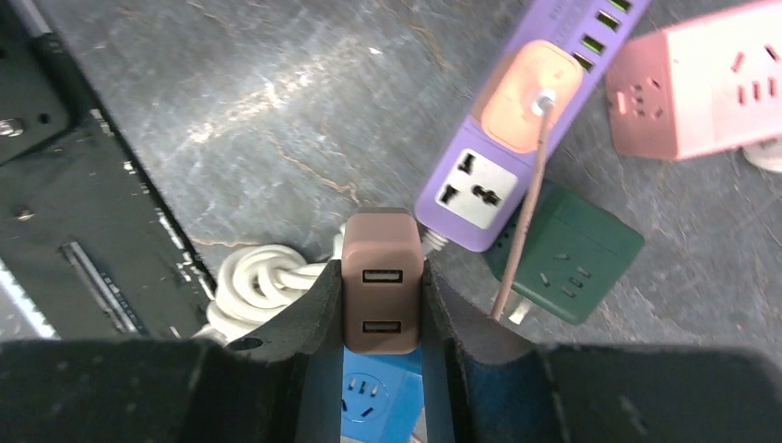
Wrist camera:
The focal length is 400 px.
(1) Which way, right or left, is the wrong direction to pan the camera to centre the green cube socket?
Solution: left
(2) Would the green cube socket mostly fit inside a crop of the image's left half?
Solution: no
